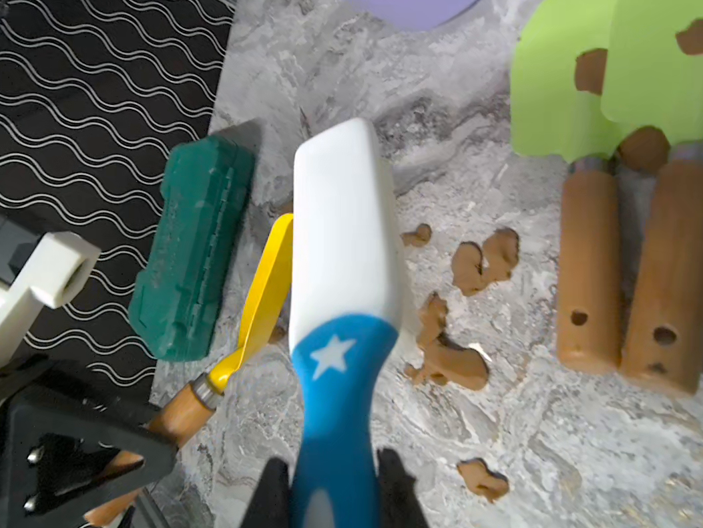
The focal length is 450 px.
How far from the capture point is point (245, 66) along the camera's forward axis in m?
0.609

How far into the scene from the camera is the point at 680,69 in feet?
0.636

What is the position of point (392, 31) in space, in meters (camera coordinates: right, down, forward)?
(0.034, -0.182, 0.362)

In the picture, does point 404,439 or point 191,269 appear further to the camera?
point 191,269

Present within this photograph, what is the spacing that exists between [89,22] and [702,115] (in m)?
0.746

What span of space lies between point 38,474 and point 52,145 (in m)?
0.535

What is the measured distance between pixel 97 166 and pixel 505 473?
651 millimetres

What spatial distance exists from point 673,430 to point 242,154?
0.444m

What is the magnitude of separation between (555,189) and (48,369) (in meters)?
0.288

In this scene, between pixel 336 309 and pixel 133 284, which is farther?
pixel 133 284

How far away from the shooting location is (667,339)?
167 mm

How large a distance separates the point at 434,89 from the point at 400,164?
0.180ft

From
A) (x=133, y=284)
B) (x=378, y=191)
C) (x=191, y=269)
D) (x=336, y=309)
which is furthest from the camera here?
(x=133, y=284)

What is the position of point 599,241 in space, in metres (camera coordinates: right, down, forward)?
(0.103, -0.010, 0.192)

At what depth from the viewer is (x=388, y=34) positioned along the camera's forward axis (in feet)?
1.206

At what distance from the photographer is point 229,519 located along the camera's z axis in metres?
0.415

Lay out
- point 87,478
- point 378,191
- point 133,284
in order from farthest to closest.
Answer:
point 133,284
point 87,478
point 378,191

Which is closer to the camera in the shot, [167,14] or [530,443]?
[530,443]

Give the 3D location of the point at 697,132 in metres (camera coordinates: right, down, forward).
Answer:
(0.140, -0.050, 0.184)

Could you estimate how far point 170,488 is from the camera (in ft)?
1.719

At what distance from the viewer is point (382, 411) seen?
0.980ft

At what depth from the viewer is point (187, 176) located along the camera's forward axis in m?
0.535

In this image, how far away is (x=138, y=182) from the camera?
675 millimetres
